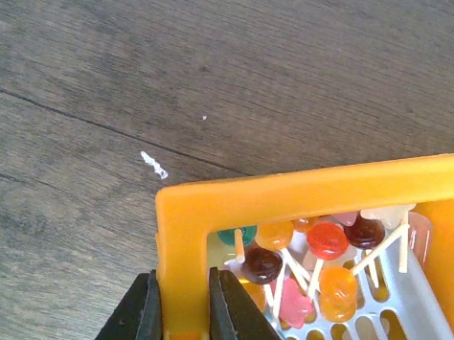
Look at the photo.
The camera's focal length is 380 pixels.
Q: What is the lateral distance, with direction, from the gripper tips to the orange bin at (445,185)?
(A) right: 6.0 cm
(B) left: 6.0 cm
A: (A)
